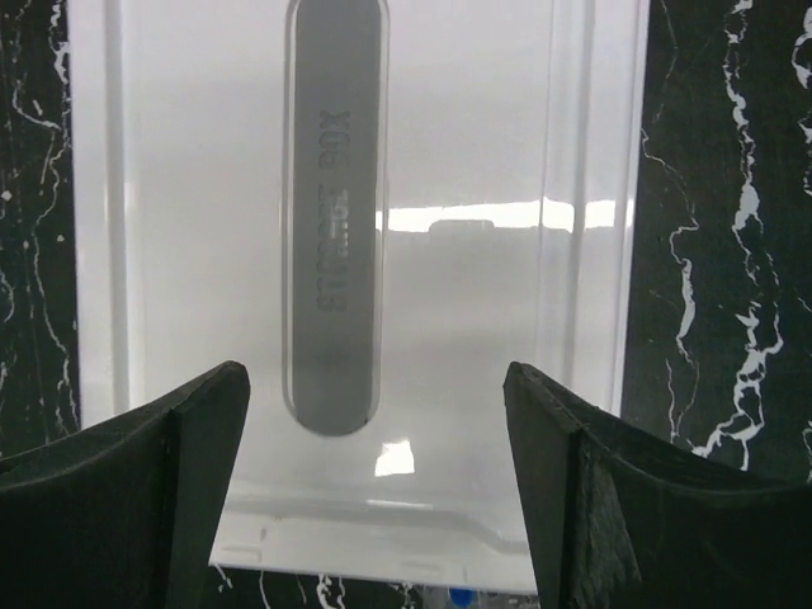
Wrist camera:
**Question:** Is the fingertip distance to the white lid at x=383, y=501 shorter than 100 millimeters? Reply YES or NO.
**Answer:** YES.

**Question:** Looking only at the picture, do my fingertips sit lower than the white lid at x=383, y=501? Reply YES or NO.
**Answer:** NO.

